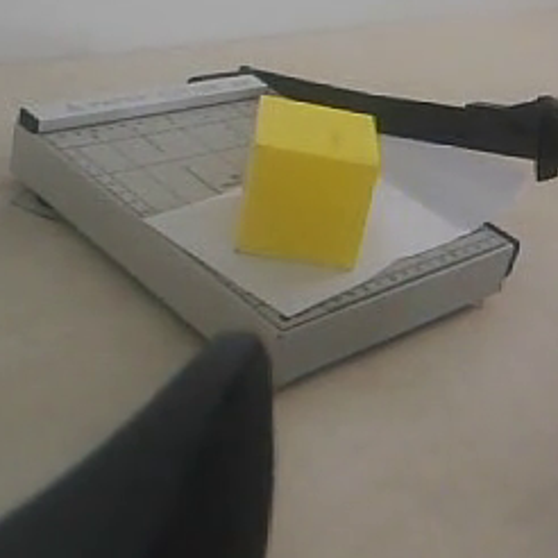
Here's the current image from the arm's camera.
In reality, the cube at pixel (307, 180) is 6.3 cm wide.
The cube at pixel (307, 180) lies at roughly 52.1 cm from the camera.
